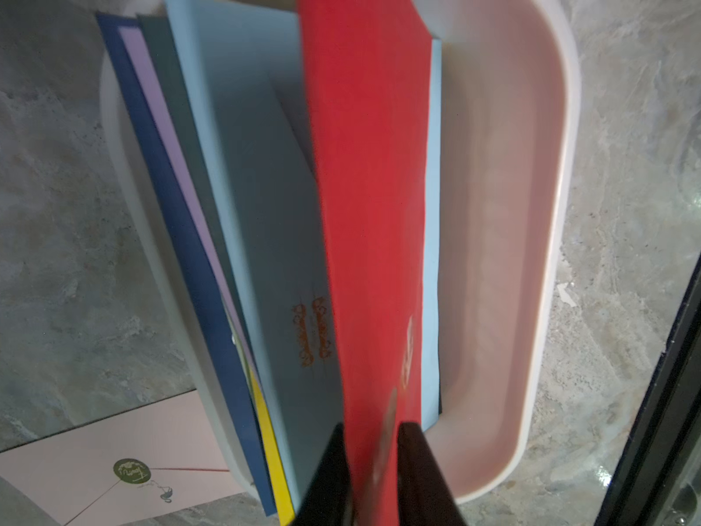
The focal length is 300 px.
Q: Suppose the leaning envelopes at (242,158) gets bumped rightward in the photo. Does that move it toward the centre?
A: yes
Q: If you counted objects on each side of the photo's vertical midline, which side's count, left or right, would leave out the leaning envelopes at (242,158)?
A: right
